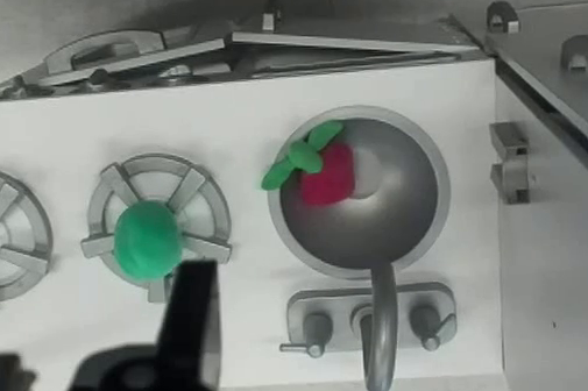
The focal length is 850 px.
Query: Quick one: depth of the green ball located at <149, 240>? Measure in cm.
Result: 71.3 cm
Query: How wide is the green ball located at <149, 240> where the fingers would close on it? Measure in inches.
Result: 2.2 in
